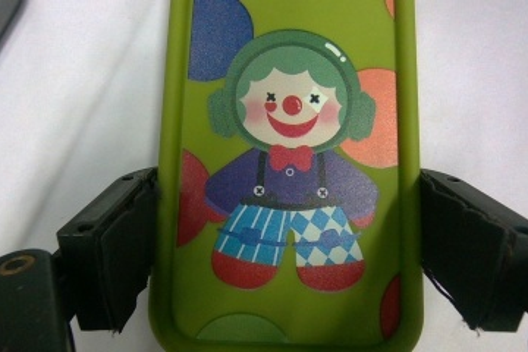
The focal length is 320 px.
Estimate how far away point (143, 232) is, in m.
0.075
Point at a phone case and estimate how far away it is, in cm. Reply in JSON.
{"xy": [286, 275], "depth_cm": 7.9}
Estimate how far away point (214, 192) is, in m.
0.082
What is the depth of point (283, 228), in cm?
8.1
